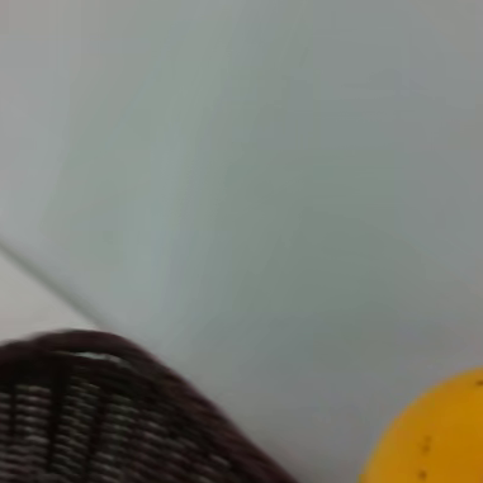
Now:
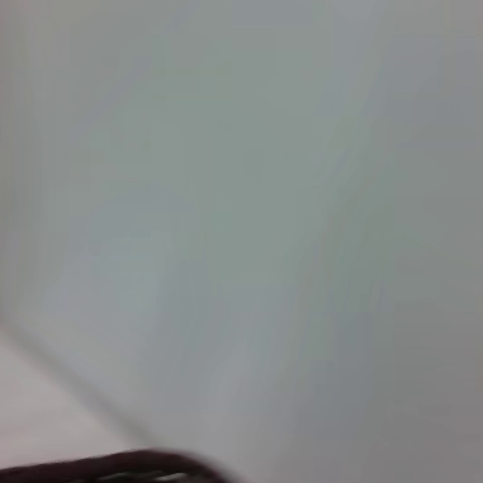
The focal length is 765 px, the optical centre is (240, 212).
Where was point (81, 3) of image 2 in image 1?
out of view
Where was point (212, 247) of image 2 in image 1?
[85, 131]
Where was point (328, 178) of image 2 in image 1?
[204, 67]
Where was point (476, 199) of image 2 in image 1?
[348, 101]
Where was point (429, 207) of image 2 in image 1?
[303, 105]
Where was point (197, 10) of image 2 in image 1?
out of view
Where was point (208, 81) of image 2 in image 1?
out of view
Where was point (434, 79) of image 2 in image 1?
out of view
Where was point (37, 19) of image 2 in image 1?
out of view
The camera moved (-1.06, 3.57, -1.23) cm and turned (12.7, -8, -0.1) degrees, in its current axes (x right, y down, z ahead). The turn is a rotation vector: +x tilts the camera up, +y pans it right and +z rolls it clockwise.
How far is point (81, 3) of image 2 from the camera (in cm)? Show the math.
Same point in image 1: out of view, so can't triangulate
Depth by eye ≈ 61.3 cm
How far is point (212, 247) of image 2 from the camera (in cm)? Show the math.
Same point in image 1: (85, 131)
Lens distortion: small
Corrected for the turn = (85, 131) rotated by (-12.7, 8, 0.1) degrees = (194, 301)
Parallax in y = 301 − 247 = 54 px
Pixels from centre = 301 − 212 = 89 px
Depth = (focal length × move down − pixels from centre × move ahead) / parallax = (765 × 3.57 − 89 × (-1.23)) / 54 = (2731.05 − (-109.47)) / 54 = 2840.52 / 54 = 52.6 cm
